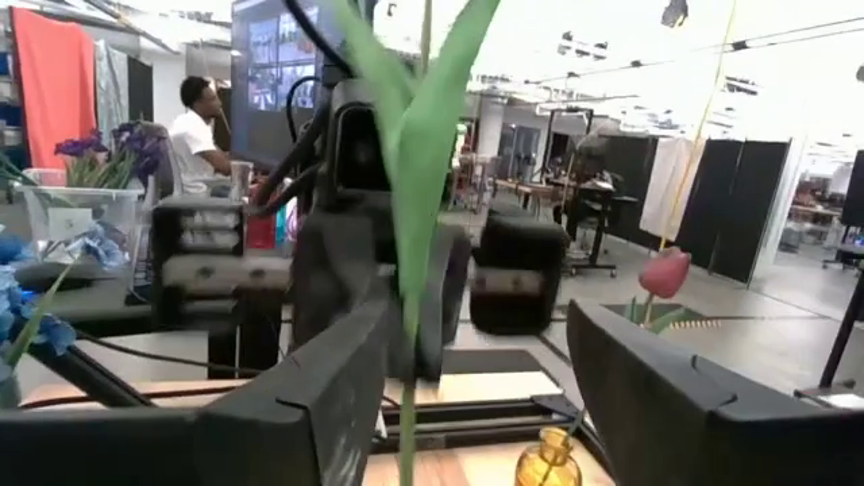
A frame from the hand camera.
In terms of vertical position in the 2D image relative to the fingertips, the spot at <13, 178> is further up.
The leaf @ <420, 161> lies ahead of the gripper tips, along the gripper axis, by 0.035 meters.
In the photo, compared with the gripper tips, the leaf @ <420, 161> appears higher.
